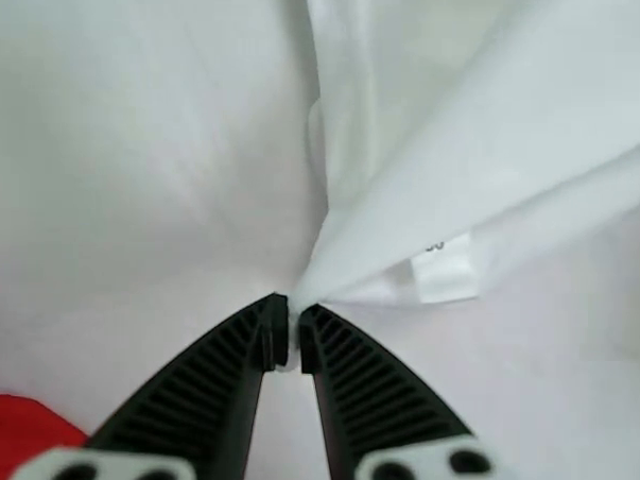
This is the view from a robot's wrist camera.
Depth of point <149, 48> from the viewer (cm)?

About 17.7 centimeters

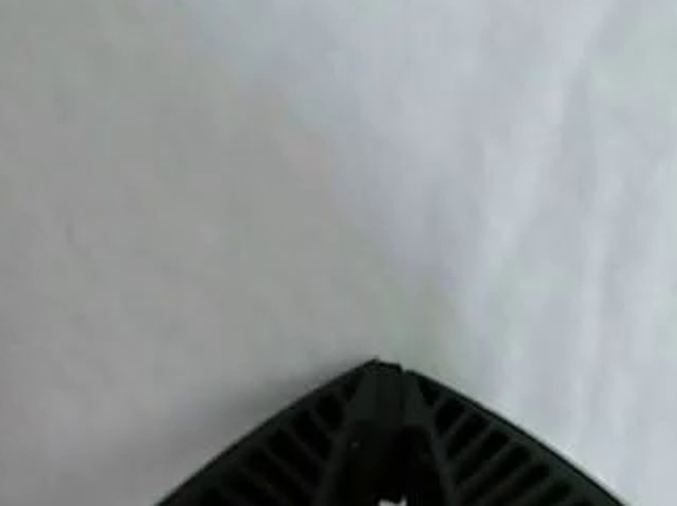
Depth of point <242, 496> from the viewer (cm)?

About 10.7 centimeters

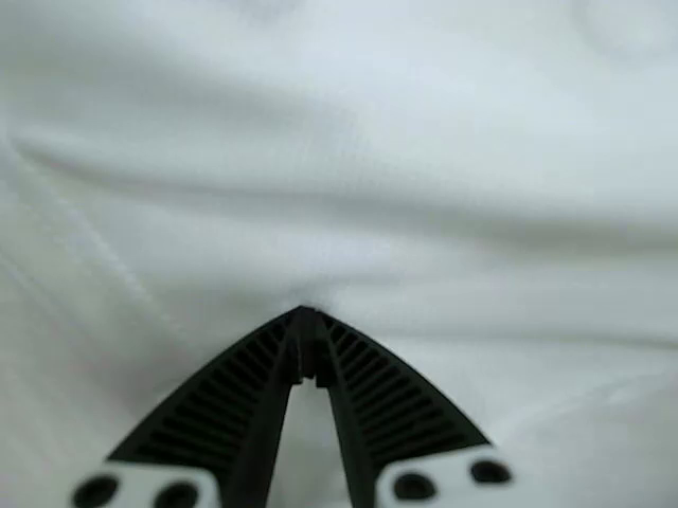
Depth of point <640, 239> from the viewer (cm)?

About 13.5 centimeters

